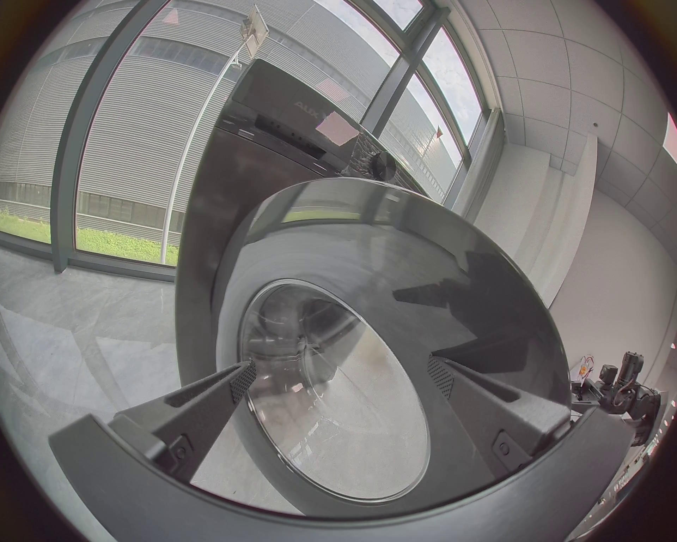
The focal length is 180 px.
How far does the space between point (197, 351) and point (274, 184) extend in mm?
380

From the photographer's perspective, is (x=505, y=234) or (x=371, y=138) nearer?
(x=371, y=138)

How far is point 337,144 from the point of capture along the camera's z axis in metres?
0.266

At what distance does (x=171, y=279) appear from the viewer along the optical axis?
30.78 inches

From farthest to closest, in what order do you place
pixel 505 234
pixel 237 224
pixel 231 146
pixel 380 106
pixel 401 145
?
1. pixel 505 234
2. pixel 401 145
3. pixel 380 106
4. pixel 237 224
5. pixel 231 146

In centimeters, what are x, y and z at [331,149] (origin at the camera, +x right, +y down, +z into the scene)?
(-1.0, -19.7, 26.4)

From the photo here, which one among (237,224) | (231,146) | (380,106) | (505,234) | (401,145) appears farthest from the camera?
(505,234)

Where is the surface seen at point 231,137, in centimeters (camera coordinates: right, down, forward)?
(-14.3, -18.0, 19.1)

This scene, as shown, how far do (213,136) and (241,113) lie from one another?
49mm

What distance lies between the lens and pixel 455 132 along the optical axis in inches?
53.73

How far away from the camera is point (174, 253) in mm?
792

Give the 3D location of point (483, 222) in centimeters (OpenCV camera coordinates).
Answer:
(196.2, -65.6, 202.9)

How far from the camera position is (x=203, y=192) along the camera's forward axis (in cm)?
21.0

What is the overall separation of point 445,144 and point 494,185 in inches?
47.09

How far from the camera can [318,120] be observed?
0.233 metres

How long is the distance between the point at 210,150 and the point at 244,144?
0.047 m

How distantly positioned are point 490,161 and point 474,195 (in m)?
0.520

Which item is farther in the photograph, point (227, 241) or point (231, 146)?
point (227, 241)

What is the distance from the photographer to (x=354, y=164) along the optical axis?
298 mm

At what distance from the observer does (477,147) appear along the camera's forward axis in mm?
1547

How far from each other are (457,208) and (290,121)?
2123 mm

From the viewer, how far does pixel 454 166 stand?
167.9cm

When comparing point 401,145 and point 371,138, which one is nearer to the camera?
point 371,138
